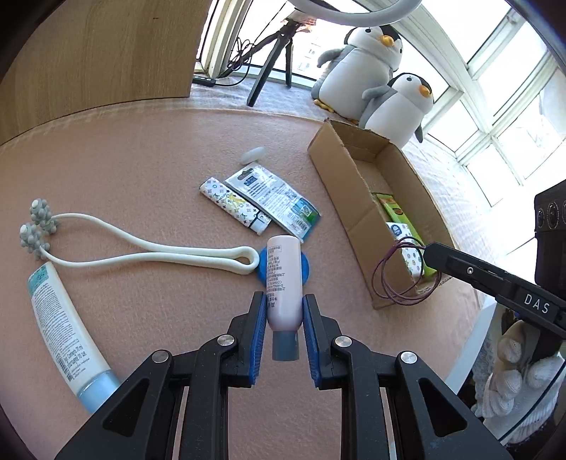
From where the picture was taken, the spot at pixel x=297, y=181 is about 0.28 m away.
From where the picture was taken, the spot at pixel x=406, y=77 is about 0.30 m away.
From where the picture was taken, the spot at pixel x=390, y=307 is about 0.24 m away.
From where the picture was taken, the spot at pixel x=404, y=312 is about 0.25 m away.
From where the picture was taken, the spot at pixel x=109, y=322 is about 0.13 m away.
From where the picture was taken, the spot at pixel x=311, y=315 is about 0.10 m away.
